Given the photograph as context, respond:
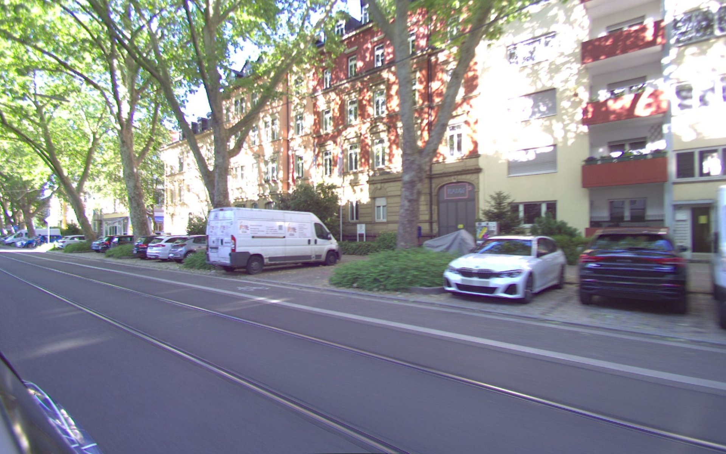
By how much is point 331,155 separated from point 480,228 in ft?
47.5

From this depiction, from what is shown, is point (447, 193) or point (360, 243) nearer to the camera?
point (447, 193)

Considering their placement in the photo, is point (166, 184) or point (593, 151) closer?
point (593, 151)

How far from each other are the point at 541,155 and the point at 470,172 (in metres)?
3.71

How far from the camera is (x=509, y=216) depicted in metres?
17.7

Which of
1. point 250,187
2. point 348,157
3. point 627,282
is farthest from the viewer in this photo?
point 250,187

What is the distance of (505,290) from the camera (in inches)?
302

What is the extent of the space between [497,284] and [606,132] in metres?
15.0

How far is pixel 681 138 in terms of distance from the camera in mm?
15557

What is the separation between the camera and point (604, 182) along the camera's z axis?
16652 mm

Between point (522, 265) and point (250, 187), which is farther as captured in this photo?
point (250, 187)

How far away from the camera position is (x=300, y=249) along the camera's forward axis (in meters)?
15.7

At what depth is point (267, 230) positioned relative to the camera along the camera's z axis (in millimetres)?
14538

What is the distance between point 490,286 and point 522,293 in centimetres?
64

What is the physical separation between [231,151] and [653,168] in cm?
1890

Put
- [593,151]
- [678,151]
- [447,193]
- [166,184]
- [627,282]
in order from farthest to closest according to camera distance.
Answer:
[166,184]
[447,193]
[593,151]
[678,151]
[627,282]

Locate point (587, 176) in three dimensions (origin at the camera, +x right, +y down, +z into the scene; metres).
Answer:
(10.40, -2.14, 17.07)

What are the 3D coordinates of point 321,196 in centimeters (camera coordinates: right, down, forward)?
(-237, -192, 2521)

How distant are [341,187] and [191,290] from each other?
18.4 m

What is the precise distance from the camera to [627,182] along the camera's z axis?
16100 millimetres

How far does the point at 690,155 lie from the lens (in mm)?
16699

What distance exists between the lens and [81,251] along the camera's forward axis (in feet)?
105

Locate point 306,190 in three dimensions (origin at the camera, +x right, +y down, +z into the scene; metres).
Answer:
(-3.37, -2.27, 24.93)
